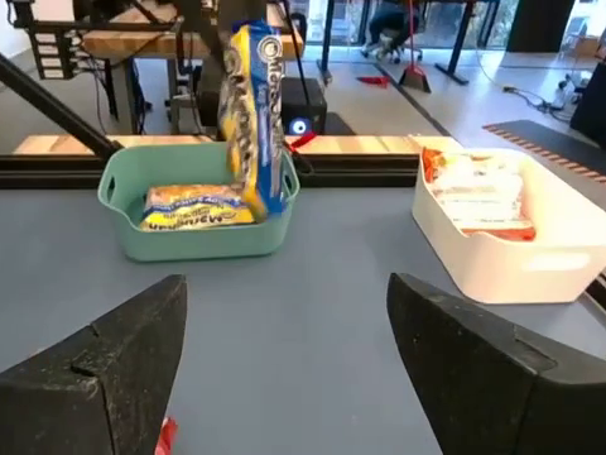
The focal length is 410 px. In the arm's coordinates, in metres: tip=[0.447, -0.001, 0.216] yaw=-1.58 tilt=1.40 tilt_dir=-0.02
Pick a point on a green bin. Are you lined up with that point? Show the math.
Green bin: pixel (144, 166)
Spot straight below the gripper: below the picture
Error right in the picture ≈ -0.145 m
Error up in the picture ≈ 0.383 m
Picture right, in the arm's axes = (cos(yaw), sin(yaw)) = (cos(-1.58), sin(-1.58)) = (-0.009, -1.000)
Picture up, in the arm's axes = (-sin(yaw), cos(yaw)) = (1.000, -0.009)
Move = error right * picture right + error up * picture up = -0.145 * (-0.009, -1.000) + 0.383 * (1.000, -0.009) = (0.384, 0.142) m
Target = tip + move = (0.447, -0.001) + (0.384, 0.142) = (0.831, 0.141) m
Distance to move = sqrt(0.384^2 + 0.142^2) = 0.409 m
Lined up (within 0.02 m)? 0.409 >= 0.02, so no
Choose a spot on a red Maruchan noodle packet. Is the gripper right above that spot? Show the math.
Red Maruchan noodle packet: pixel (472, 181)
Spot straight below the gripper: below the picture
Error right in the picture ≈ 0.241 m
Error up in the picture ≈ 0.348 m
Picture right, in the arm's axes = (cos(yaw), sin(yaw)) = (cos(-1.58), sin(-1.58)) = (-0.009, -1.000)
Picture up, in the arm's axes = (-sin(yaw), cos(yaw)) = (1.000, -0.009)
Move = error right * picture right + error up * picture up = 0.241 * (-0.009, -1.000) + 0.348 * (1.000, -0.009) = (0.346, -0.244) m
Target = tip + move = (0.447, -0.001) + (0.346, -0.244) = (0.793, -0.245) m
Distance to move = sqrt(0.346^2 + (-0.244)^2) = 0.423 m
Lined up (within 0.02 m)? 0.423 >= 0.02, so no
